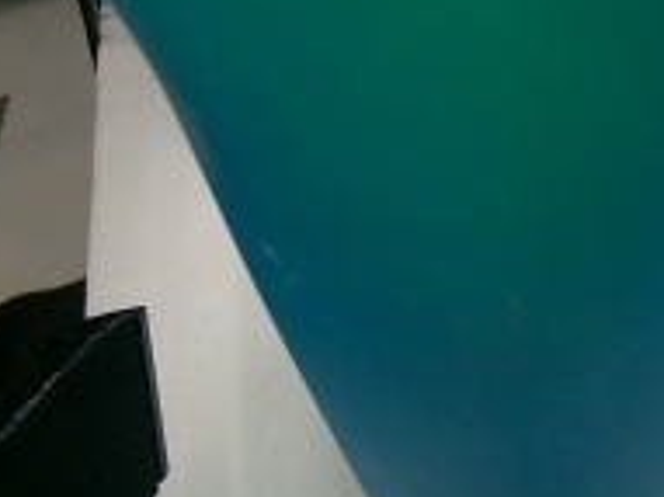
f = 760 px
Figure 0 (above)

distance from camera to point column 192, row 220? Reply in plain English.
The range from the camera to point column 192, row 220 is 9.6 inches.

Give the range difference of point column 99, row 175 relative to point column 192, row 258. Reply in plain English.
Relative to point column 192, row 258, point column 99, row 175 is further back by 1.6 inches.

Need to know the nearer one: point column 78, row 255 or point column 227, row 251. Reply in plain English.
In this photo, of point column 78, row 255 and point column 227, row 251, the one closer to the camera is point column 227, row 251.

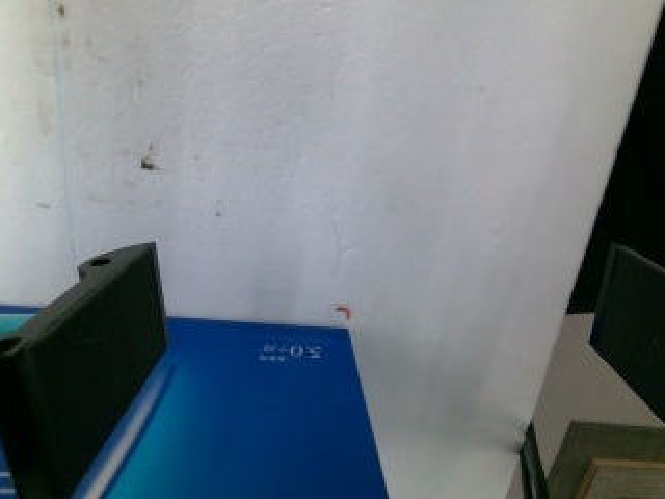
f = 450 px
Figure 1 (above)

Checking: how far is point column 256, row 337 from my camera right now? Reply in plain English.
Looking through the camera, point column 256, row 337 is about 9.9 inches away.

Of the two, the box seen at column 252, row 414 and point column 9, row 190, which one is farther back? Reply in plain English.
Between the box seen at column 252, row 414 and point column 9, row 190, the greater distance from the camera belongs to point column 9, row 190.

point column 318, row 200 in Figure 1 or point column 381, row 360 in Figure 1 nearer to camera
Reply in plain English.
From the camera's viewpoint, the closer of point column 318, row 200 in Figure 1 and point column 381, row 360 in Figure 1 is point column 318, row 200 in Figure 1.

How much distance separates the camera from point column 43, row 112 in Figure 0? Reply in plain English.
The z-distance from the camera to point column 43, row 112 in Figure 0 is 61.4 inches.

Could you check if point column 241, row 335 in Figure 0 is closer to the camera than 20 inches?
yes

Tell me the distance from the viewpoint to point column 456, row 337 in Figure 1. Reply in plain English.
Seen from the camera, point column 456, row 337 in Figure 1 lies at a depth of 11.3 inches.

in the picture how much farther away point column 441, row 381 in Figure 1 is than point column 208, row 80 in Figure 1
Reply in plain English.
From the viewpoint, point column 441, row 381 in Figure 1 is farther than point column 208, row 80 in Figure 1 by approximately 3.1 inches.

